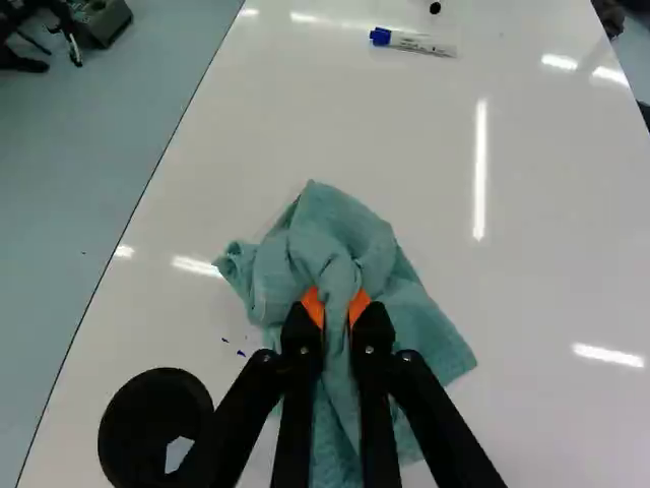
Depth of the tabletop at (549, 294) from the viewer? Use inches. 9.0 inches
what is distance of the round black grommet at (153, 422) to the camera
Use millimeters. 183 millimeters
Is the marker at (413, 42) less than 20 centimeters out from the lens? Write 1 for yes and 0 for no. 0
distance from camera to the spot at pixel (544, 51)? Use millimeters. 351 millimeters
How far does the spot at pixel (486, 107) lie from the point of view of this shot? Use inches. 12.1 inches
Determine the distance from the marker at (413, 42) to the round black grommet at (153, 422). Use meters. 0.514 meters
